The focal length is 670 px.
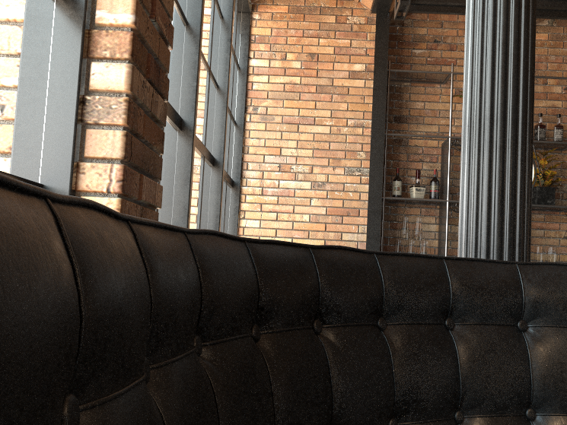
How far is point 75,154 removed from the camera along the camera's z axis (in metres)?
1.75

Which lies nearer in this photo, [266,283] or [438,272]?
[266,283]

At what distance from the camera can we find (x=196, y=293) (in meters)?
0.72

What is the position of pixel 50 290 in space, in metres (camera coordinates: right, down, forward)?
(-0.12, 0.04, 0.34)

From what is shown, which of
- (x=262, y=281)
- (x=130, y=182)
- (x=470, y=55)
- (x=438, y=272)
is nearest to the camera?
(x=262, y=281)

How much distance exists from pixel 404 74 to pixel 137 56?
16.0ft

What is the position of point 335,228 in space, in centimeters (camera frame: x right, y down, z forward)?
(45, 14, 589)

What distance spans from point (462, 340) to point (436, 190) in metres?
4.87

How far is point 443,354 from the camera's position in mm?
1263

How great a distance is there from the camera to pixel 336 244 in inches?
232

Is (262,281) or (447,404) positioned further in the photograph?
(447,404)

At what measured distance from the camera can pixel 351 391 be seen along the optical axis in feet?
3.55

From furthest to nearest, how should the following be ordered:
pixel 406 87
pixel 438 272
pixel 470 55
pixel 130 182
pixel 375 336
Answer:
pixel 406 87
pixel 470 55
pixel 130 182
pixel 438 272
pixel 375 336

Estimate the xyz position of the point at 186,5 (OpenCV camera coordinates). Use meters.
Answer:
(-0.51, -1.08, 3.53)

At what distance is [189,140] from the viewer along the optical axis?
347 centimetres

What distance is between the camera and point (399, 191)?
6.09 meters

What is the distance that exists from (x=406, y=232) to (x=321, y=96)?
1430mm

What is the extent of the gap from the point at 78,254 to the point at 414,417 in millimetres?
921

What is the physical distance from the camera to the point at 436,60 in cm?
639

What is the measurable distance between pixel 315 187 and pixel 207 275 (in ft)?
17.0

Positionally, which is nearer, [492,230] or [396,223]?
[492,230]

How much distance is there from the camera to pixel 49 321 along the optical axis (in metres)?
0.33

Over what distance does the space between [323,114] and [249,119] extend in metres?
0.66
